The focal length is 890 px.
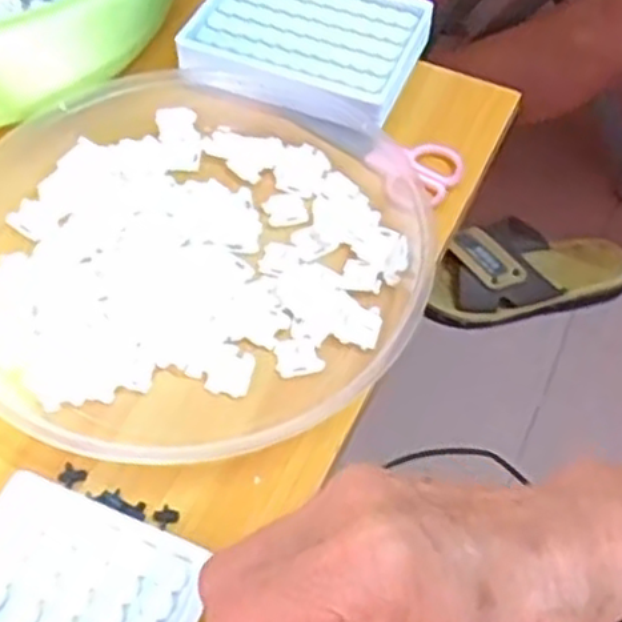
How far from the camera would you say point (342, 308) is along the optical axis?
1.447 ft

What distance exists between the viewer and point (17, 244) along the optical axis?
1.512ft

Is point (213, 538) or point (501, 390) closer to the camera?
point (213, 538)

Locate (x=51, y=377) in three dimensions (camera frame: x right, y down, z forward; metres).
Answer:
(-0.121, 0.031, 0.416)

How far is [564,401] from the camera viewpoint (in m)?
1.066

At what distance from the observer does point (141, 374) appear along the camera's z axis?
0.420 m

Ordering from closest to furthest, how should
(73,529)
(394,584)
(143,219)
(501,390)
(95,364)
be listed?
(394,584), (73,529), (95,364), (143,219), (501,390)

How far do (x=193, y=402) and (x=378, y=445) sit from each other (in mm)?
651

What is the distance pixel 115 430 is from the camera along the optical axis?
0.407m

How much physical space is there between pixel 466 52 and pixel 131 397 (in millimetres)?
670

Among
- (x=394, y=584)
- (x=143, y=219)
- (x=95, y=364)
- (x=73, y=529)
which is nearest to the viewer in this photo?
(x=394, y=584)

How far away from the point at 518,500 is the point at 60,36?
1.122 ft

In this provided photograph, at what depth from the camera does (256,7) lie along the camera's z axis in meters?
0.537

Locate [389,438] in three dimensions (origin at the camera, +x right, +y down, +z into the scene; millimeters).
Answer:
(92, 149, 1051)

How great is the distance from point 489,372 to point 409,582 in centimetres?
85.5

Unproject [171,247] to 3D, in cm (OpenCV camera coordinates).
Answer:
(-7.3, -3.3, 46.1)

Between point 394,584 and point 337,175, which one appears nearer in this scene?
point 394,584

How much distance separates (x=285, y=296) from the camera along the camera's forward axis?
445 millimetres

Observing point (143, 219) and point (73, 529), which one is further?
point (143, 219)

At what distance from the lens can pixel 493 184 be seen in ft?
3.593

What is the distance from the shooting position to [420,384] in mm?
1064

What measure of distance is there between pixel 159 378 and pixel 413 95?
0.849 ft

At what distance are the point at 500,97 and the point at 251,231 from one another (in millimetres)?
189
